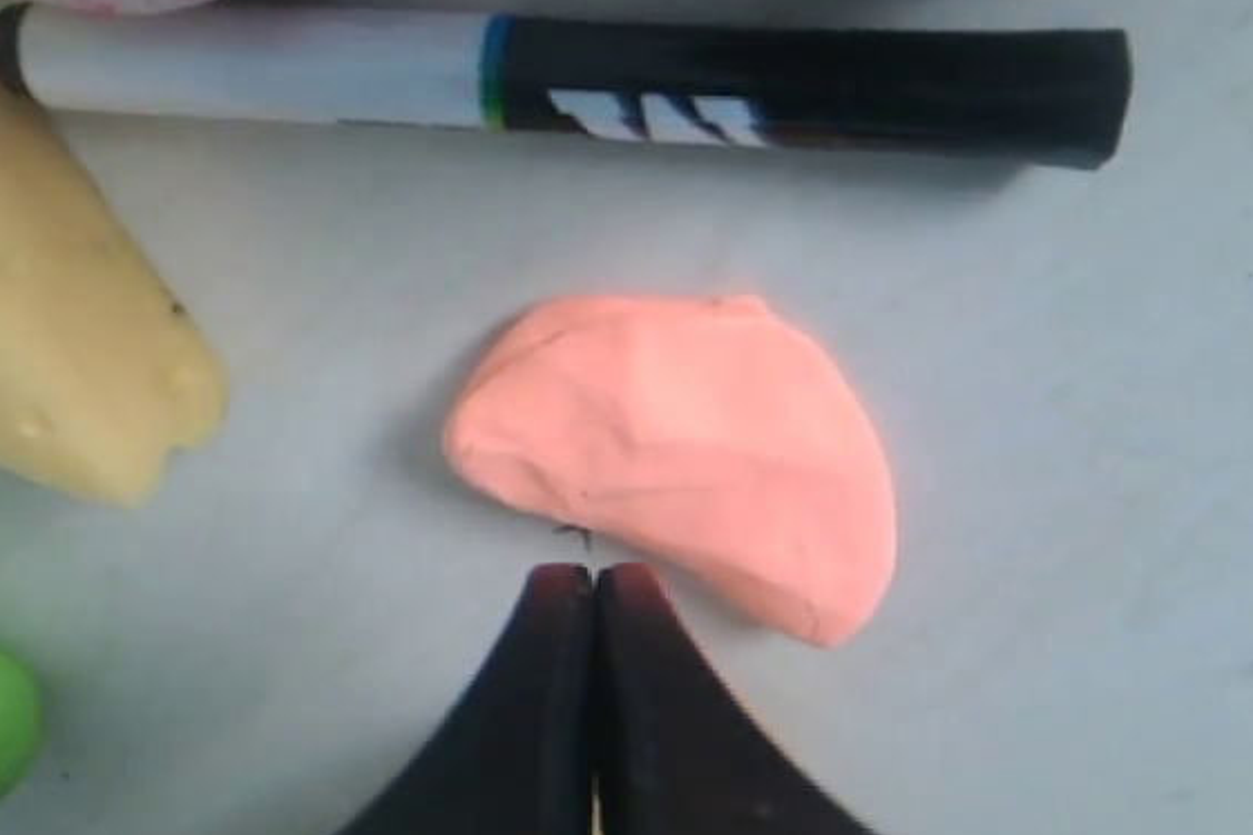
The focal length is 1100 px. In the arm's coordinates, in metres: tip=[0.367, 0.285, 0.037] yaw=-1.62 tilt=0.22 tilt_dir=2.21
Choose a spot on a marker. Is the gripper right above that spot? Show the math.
Marker: pixel (543, 72)
Spot straight below the gripper: (642, 442)
Offset right in the picture: about -0.015 m
Offset up in the picture: about 0.050 m
Picture right, in the arm's axes = (cos(yaw), sin(yaw)) = (cos(-1.62), sin(-1.62)) = (-0.049, -0.999)
Picture up, in the arm's axes = (-sin(yaw), cos(yaw)) = (0.999, -0.049)
Move = offset right * picture right + offset up * picture up = -0.015 * (-0.049, -0.999) + 0.050 * (0.999, -0.049) = (0.051, 0.013) m
Goal = tip + move = (0.367, 0.285) + (0.051, 0.013) = (0.418, 0.298) m
Distance to move = sqrt(0.051^2 + 0.013^2) = 0.053 m
Lined up (within 0.02 m)? 0.053 >= 0.02, so no
